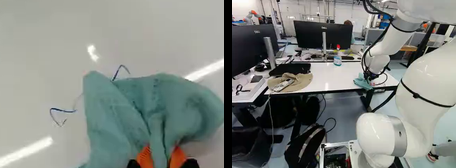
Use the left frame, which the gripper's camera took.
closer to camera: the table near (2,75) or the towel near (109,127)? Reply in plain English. It looks like the towel is nearer.
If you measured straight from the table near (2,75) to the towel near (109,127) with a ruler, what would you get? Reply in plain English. My estimate is 19.1 centimetres.
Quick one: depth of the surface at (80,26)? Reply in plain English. The camera is 31.3 centimetres from the surface at (80,26).
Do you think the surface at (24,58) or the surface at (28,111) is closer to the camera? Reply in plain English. The surface at (28,111).
